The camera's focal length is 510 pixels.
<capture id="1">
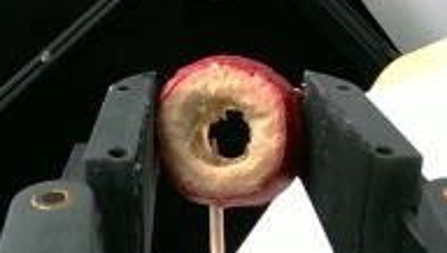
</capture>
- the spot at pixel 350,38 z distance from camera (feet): 5.1
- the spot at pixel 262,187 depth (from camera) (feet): 0.3
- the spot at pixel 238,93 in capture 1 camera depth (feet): 0.3
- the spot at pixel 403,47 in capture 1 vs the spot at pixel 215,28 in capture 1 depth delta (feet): 1.1
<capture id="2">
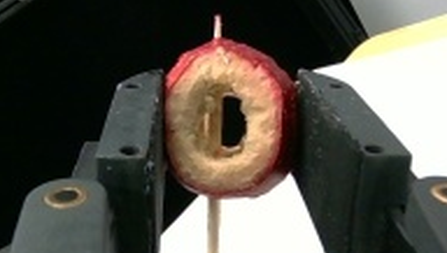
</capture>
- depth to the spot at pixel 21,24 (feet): 4.0
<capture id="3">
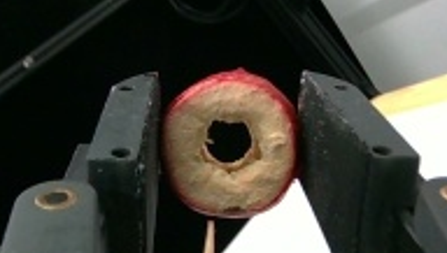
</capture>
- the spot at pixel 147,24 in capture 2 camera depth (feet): 4.6
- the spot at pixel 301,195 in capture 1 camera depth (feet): 1.7
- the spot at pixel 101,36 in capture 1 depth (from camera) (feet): 4.4
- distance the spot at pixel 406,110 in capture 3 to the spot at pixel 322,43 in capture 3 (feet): 3.5
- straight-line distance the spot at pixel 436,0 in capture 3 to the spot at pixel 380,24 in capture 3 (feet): 0.7
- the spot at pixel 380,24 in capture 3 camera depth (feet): 5.8
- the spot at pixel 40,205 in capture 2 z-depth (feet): 0.2
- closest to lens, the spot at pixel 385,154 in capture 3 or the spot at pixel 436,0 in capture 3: spot at pixel 385,154 in capture 3
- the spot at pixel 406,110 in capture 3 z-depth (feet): 1.8
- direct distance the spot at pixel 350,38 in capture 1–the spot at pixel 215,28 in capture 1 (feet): 1.4
